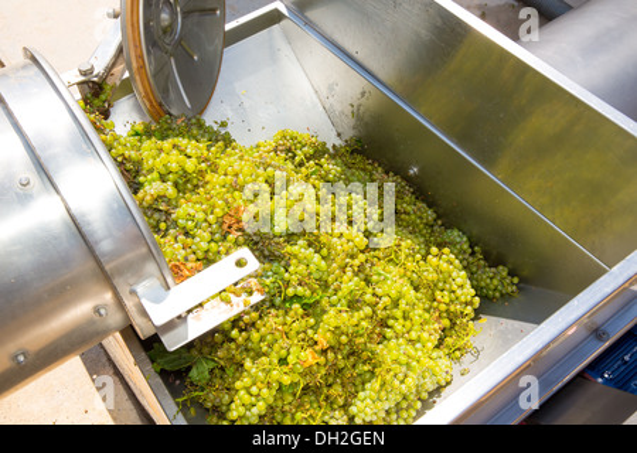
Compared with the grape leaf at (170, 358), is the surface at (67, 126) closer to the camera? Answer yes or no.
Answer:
yes
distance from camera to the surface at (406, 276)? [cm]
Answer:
91.4 centimeters
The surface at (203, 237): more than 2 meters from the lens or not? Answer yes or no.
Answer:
no
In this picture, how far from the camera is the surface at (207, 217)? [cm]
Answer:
85.1 centimeters
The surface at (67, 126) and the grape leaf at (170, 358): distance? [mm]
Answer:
340 millimeters
